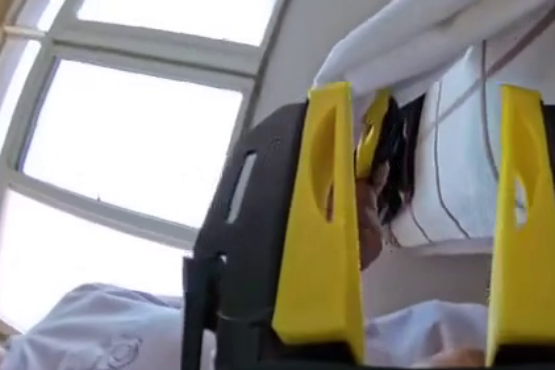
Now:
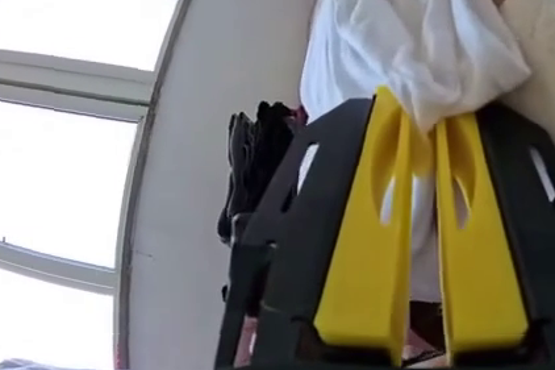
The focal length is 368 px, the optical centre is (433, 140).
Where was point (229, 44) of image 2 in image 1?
[337, 19]
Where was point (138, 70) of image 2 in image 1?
[244, 45]
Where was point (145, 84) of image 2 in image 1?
[251, 58]
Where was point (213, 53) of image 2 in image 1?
[321, 28]
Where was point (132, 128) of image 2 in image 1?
[238, 97]
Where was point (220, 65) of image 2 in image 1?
[327, 39]
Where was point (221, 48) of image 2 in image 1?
[329, 23]
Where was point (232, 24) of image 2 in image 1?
[339, 1]
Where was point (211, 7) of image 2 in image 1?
out of view
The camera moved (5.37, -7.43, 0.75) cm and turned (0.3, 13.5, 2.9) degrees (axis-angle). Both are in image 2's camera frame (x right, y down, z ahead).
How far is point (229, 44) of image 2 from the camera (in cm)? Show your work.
In image 1: (337, 19)
Lens distortion: too large to triangulate
Depth by eye ≈ 121.1 cm
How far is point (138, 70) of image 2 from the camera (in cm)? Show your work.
In image 1: (244, 45)
Lens distortion: too large to triangulate
Depth by eye ≈ 113.9 cm
